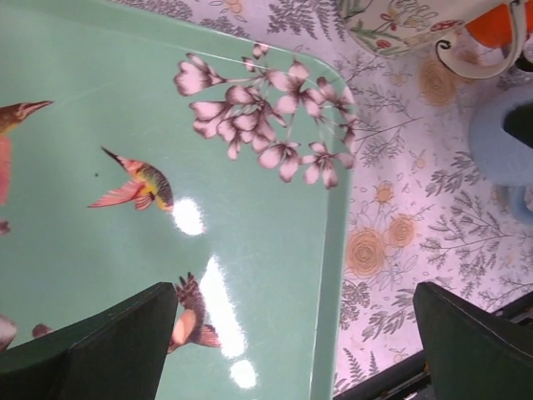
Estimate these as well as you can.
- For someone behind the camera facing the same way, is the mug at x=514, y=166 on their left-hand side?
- no
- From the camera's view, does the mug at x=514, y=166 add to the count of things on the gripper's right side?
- yes
